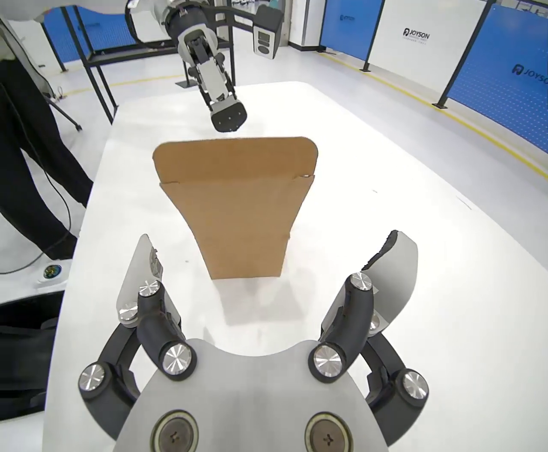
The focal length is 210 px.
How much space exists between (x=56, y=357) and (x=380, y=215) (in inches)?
16.11

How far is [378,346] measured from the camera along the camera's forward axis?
78 millimetres

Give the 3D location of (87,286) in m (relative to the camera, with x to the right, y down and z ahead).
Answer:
(-0.193, 0.073, 0.229)

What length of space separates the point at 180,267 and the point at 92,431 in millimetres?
152

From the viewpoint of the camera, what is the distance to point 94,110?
2.075 metres

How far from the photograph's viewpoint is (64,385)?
0.555 ft

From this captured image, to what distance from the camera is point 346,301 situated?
0.074 meters

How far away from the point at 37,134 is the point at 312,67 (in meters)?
3.679

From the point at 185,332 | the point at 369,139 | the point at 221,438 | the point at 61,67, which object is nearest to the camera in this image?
the point at 221,438

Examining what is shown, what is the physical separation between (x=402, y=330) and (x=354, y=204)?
178 millimetres

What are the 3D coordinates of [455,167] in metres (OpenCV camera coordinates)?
(1.596, -0.440, 1.547)

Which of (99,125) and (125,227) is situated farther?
(99,125)

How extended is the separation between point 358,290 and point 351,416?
37 mm

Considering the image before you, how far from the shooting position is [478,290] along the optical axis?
0.222 meters

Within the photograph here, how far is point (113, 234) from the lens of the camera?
27.6cm

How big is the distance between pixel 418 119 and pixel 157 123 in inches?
105.88

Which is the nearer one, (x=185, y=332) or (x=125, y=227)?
(x=185, y=332)

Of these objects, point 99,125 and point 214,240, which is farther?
point 99,125

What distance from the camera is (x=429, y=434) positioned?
0.145 meters

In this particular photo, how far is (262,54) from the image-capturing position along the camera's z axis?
299mm

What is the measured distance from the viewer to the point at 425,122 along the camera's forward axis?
205.8cm

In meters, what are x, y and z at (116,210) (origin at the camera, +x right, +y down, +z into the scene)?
(-0.212, -0.016, 0.305)

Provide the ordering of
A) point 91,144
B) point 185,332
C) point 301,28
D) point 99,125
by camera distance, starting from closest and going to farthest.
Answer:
point 185,332 < point 91,144 < point 99,125 < point 301,28
